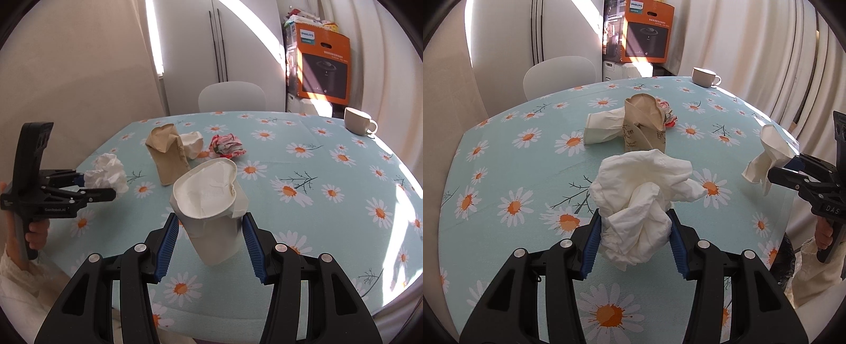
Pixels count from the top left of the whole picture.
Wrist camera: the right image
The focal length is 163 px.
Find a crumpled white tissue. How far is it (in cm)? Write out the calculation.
Position in the image: (639, 196)
Opposite edges: (598, 170), (671, 228)
Apparent size = √((671 − 598)² + (228 − 170)²) = 93 px
True size ≈ 5.7 cm
Distance from the camera = focal length × true size ÷ apparent size = 163 × 5.7 ÷ 93 = 10.0 cm
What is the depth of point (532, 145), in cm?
22.9
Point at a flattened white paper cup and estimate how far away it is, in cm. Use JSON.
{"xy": [603, 127], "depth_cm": 20.2}
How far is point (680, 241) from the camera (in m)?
0.082
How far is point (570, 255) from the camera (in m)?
0.070
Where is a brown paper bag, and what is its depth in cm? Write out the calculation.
Position in the image: (642, 127)
Opposite edges: (622, 123), (665, 123)
Apparent size = 665 − 622 = 43 px
True size ≈ 4.6 cm
Distance from the camera = focal length × true size ÷ apparent size = 163 × 4.6 ÷ 43 = 17.4 cm
